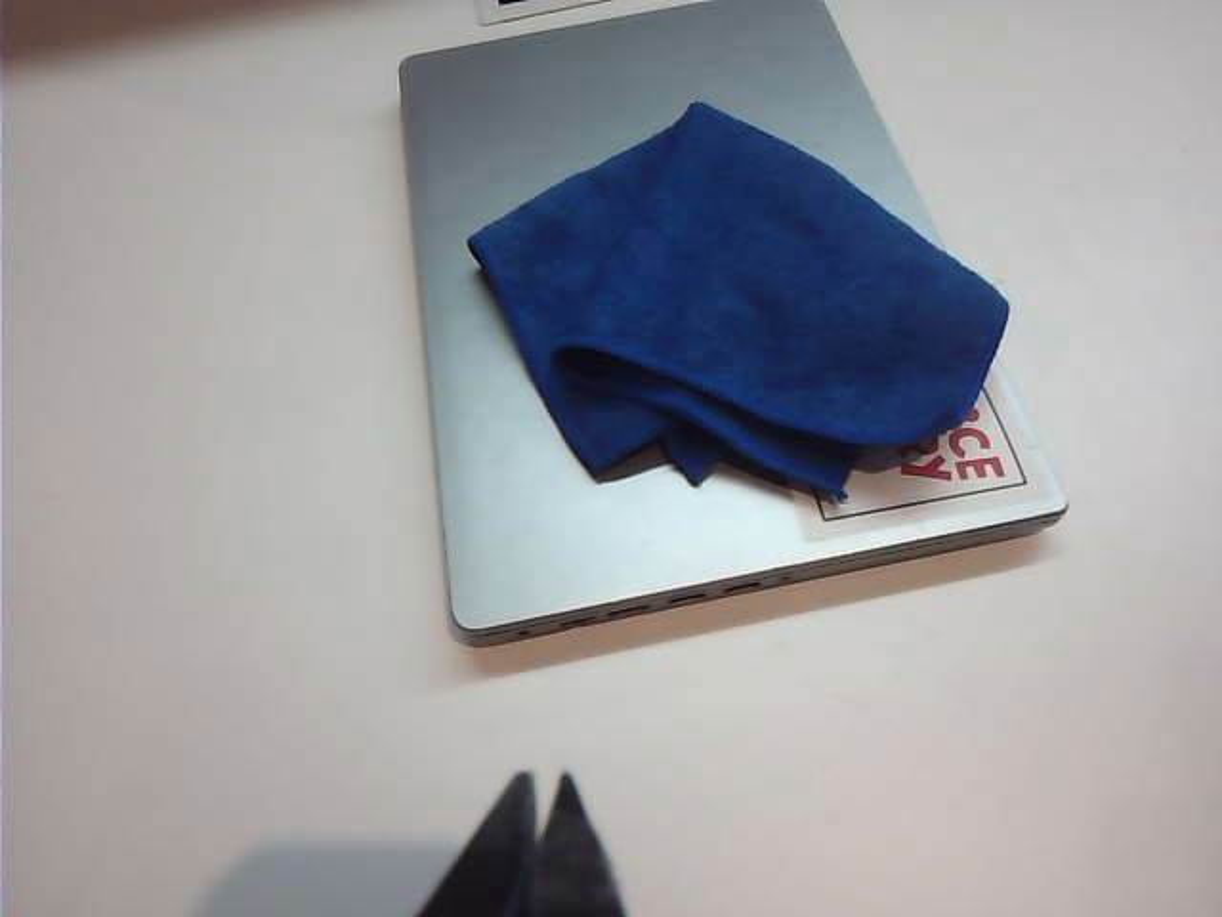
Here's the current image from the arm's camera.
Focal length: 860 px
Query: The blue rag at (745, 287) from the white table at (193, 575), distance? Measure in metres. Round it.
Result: Roughly 0.25 metres.
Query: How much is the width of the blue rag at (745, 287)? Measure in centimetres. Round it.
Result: Roughly 16 centimetres.
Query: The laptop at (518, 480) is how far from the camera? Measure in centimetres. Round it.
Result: Roughly 33 centimetres.
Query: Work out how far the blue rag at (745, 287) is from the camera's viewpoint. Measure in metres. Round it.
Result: Roughly 0.33 metres.
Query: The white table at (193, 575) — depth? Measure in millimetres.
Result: Roughly 349 millimetres.
